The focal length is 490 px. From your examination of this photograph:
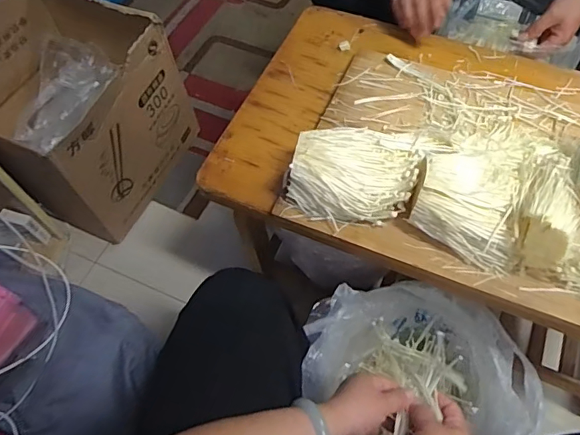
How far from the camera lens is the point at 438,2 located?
2.314ft

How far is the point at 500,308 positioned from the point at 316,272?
0.35 metres

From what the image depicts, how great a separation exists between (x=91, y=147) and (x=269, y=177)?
0.47 m

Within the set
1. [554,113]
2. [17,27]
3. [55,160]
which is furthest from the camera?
[17,27]

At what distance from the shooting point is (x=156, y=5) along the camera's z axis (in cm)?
164.6

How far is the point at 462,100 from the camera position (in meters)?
0.68

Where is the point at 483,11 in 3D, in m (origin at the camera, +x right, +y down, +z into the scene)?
(0.398, -0.424, 0.953)

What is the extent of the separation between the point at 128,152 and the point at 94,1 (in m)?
0.34

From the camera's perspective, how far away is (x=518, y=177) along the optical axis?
56.1 centimetres

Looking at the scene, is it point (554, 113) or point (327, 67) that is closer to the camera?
point (554, 113)

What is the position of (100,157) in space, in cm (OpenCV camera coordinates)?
(-38.7, -12.6, 101.9)

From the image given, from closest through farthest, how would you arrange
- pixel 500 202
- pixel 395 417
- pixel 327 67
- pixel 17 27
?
1. pixel 500 202
2. pixel 395 417
3. pixel 327 67
4. pixel 17 27

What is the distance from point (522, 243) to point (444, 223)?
0.08m

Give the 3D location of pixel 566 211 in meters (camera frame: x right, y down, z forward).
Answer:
(0.288, -0.007, 0.495)

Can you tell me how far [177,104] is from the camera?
1210 mm

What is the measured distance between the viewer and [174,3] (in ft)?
5.37

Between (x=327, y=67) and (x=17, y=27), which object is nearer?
(x=327, y=67)

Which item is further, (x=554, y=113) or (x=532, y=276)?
(x=554, y=113)

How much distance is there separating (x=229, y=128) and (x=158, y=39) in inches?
17.35

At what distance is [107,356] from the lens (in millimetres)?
684

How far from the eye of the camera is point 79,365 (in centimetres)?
67.9

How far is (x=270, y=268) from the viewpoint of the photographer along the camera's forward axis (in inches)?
42.78

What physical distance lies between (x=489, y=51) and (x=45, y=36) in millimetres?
1059
